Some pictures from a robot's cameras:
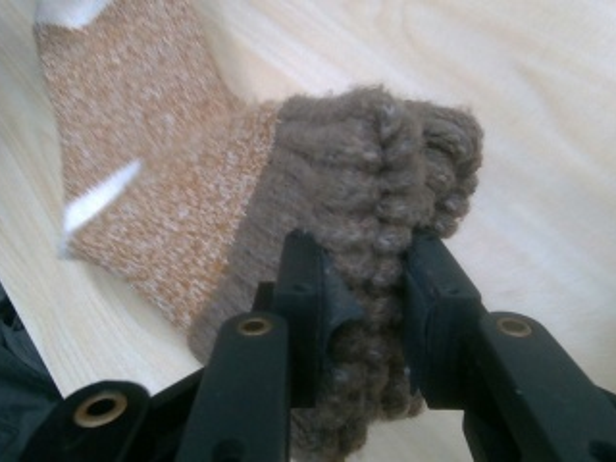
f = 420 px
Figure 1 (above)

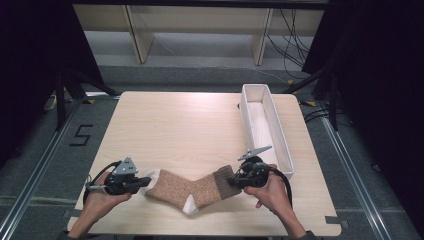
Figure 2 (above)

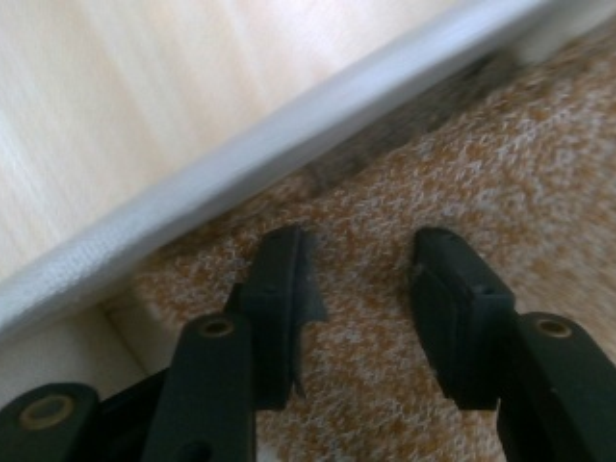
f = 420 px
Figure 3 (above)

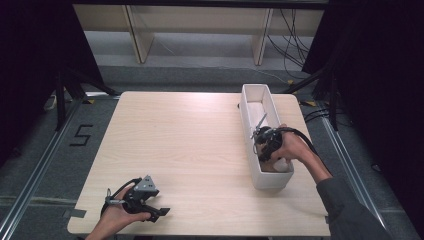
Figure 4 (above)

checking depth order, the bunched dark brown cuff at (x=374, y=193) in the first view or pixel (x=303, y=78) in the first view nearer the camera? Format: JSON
{"result": "bunched dark brown cuff at (x=374, y=193) in the first view"}
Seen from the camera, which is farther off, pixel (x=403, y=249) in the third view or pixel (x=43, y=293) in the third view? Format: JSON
{"result": "pixel (x=403, y=249) in the third view"}
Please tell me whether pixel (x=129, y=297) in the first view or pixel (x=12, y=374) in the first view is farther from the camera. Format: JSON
{"result": "pixel (x=12, y=374) in the first view"}
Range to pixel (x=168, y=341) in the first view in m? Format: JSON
{"result_m": 0.198}
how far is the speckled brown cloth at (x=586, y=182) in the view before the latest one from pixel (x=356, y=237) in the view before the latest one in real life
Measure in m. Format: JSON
{"result_m": 0.045}
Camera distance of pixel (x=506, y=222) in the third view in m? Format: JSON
{"result_m": 0.077}
